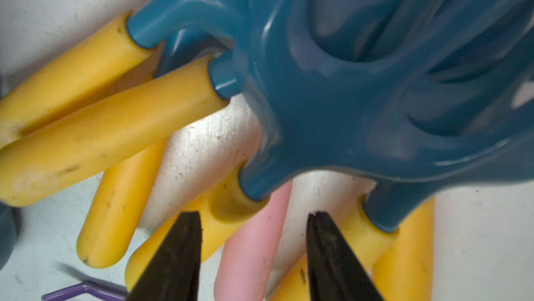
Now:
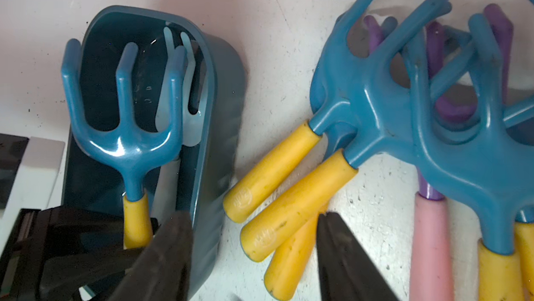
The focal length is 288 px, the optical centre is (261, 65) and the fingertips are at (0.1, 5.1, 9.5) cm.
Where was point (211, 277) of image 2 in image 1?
[22, 250]
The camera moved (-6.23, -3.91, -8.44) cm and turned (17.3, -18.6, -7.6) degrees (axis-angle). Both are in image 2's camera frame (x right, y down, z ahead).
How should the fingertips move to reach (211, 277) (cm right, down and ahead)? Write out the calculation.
Match in image 1: (22, 250)
Lens distortion: small
Corrected for the turn = (22, 250) rotated by (-17.3, 18.6, 7.6) degrees = (89, 310)
Parallax in x = 89 - 211 = -122 px
Pixels from centre = 89 - 261 = -172 px
Depth = (focal length * move right - pixels from centre * move ahead) / parallax = (288 * (-6.23) - (-172) * (-8.44)) / (-122) = (-1794.24 - 1451.68) / (-122) = -3245.92 / (-122) = 26.6 cm
Right of the camera ≈ -4.6 cm
Down from the camera ≈ 18.3 cm
From the fingertips = (right, down, depth) - fingertips = (-4.6, 18.3, 26.6) - (0.1, 5.1, 9.5) = (-4.7, 13.2, 17.1) cm
Would the fingertips close on that exact spot? no
